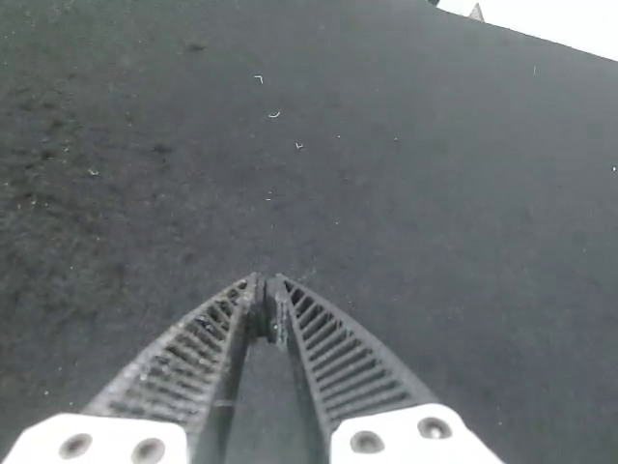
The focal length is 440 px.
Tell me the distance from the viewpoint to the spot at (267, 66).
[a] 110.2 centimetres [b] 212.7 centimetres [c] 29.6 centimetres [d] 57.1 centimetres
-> [c]
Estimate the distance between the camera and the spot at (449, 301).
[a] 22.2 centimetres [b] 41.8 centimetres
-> [a]
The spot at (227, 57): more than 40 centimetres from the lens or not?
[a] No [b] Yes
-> [a]
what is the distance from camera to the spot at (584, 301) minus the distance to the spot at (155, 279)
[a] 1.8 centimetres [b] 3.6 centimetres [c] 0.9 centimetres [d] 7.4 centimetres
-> [b]
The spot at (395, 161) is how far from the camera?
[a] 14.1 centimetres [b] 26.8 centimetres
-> [b]
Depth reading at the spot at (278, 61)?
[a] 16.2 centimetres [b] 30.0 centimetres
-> [b]
